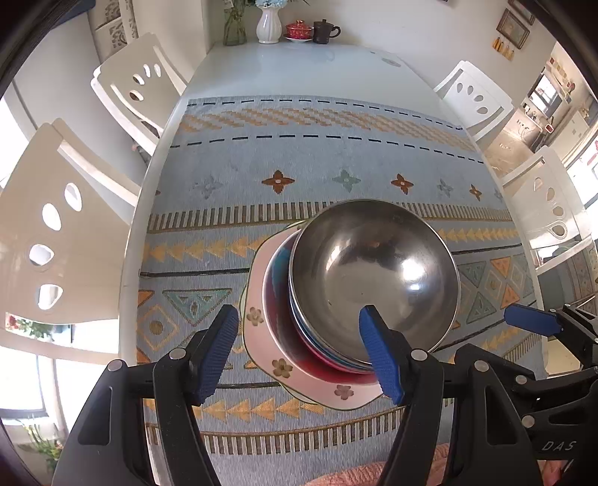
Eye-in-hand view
Figure out the depth difference between pixel (262, 128) and the closer red bowl at (283, 336)
Report lengths in cm. Tell me briefly.
=> Something like 21.5 centimeters.
Which is nearer to the camera, would you say: pixel (192, 362) or the steel bowl at (373, 276)? Answer in a sentence.
=> Pixel (192, 362) is closest.
Which has more distance from the camera: the pink flowered plate at (258, 321) or pixel (238, 104)? Answer in a sentence.
=> I think pixel (238, 104).
So how far away from us is the blue patterned cloth at (318, 157) in this picture? Report lengths in cm. Answer in a sentence.
=> It's 33.3 centimeters away.
What's the camera depth reading for the white table at (299, 71)? Report lengths in cm. Tell me briefly.
=> Depth: 47.0 centimeters.
What's the z-distance of pixel (180, 180) from the camera? Report lengths in cm. Answer in a sentence.
=> That's 29.6 centimeters.
How far off is pixel (447, 408) from whoever took this picture? Report lengths in cm. Tell me briefly.
=> Roughly 19.8 centimeters.
Of pixel (322, 82) and pixel (388, 166), which sits deeper in the scene? Answer in a sentence.
=> I'd go with pixel (322, 82).
